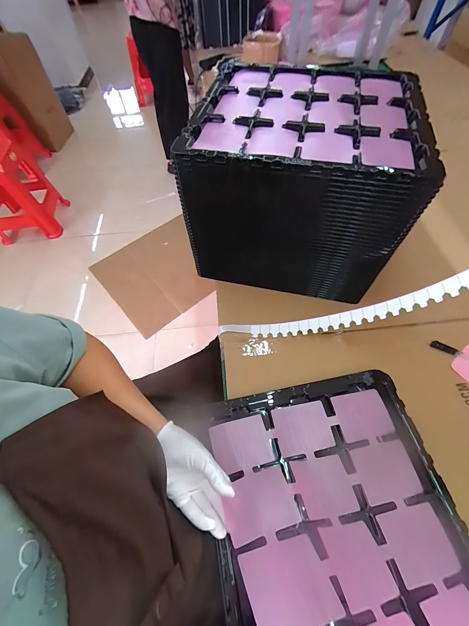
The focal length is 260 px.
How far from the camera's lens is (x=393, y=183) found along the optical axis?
34.3cm

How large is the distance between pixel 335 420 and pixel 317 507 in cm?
12.8

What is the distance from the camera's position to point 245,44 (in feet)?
3.851

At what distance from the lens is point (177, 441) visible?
0.341m

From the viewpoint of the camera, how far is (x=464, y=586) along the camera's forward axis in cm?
31.9

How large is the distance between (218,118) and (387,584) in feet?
2.270

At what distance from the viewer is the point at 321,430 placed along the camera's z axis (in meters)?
0.422

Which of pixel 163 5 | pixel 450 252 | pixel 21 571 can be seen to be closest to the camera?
pixel 21 571

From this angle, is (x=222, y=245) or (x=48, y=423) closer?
(x=48, y=423)

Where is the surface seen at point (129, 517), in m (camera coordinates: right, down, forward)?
(-0.104, 0.202, 0.253)

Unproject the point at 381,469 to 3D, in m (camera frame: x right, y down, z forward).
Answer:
(0.224, 0.238, 0.390)

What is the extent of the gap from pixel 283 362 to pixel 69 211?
1.931 metres

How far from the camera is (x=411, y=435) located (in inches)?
16.08

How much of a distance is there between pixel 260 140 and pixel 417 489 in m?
0.585

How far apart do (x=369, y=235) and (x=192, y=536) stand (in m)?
0.505

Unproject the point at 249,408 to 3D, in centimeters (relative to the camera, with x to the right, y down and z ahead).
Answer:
(2.6, 16.5, 44.4)

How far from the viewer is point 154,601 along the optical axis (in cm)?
23.9

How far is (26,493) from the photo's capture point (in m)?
0.197

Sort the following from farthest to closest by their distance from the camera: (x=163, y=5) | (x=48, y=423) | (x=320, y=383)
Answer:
(x=163, y=5)
(x=320, y=383)
(x=48, y=423)

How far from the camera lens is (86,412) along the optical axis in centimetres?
26.8

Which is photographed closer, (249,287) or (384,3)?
(249,287)

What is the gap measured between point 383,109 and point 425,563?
668 millimetres
